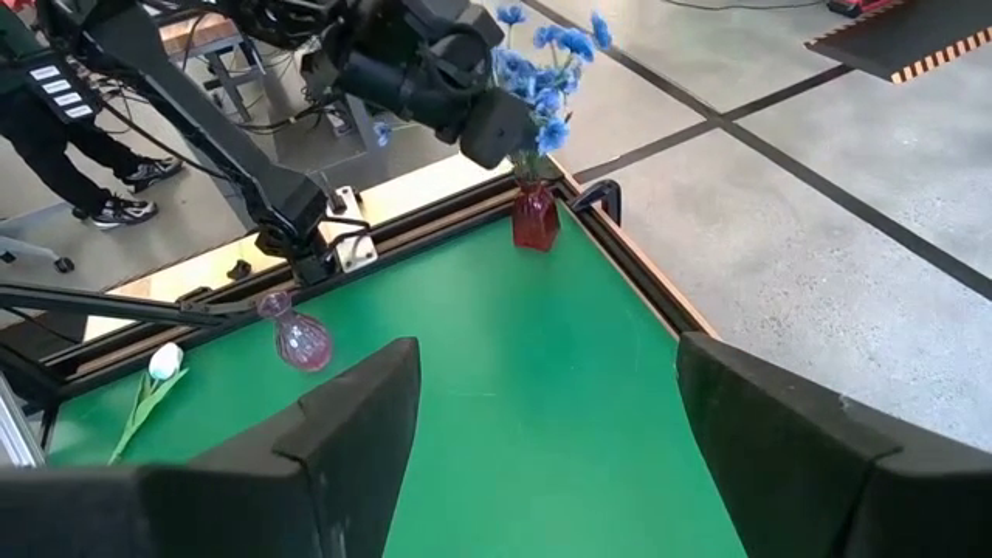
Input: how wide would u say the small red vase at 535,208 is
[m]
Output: Looks like 0.057 meters.
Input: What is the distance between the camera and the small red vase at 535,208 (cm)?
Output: Roughly 62.2 centimeters from the viewpoint.
